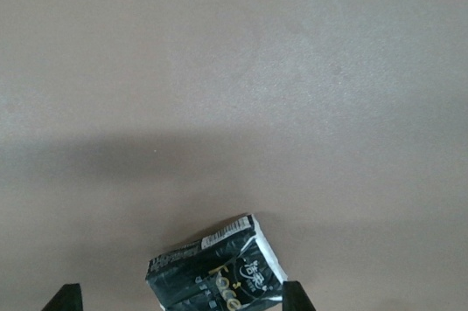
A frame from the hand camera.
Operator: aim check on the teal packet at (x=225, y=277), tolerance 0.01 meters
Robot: no
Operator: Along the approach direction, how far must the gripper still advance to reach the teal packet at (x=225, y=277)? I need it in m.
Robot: about 0.031 meters
